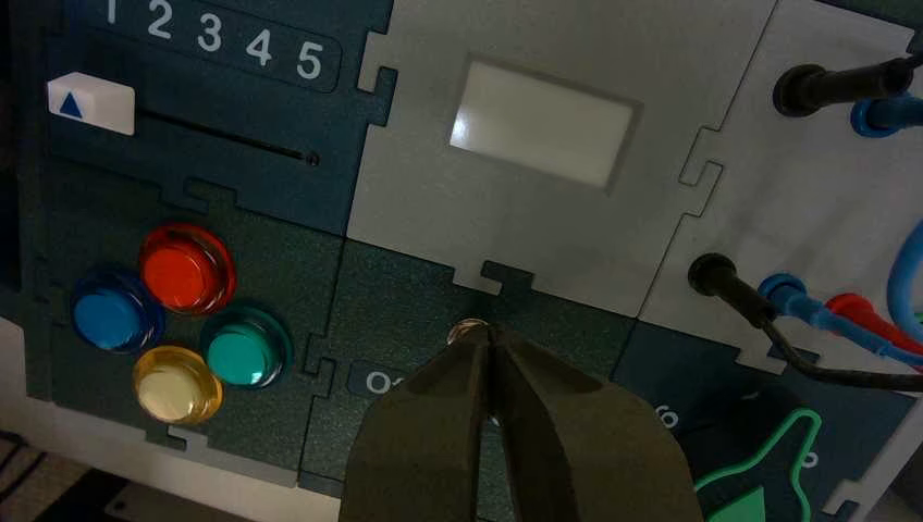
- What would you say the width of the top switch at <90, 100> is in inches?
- roughly 0.5 in
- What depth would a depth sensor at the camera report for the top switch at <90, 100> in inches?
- roughly 4.8 in
